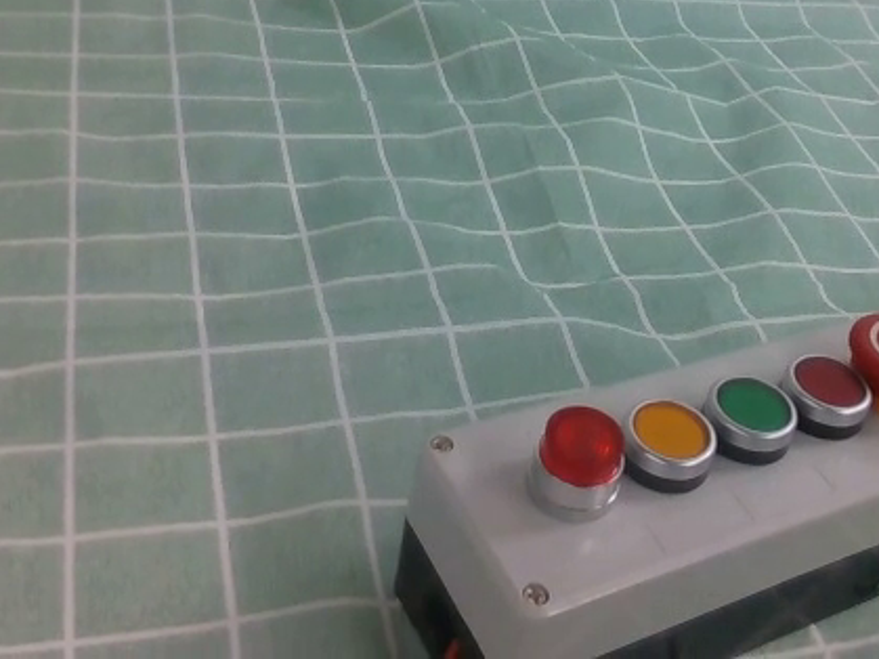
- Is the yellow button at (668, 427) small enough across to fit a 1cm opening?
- no
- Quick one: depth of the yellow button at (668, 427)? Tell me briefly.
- Its depth is about 38.9cm.
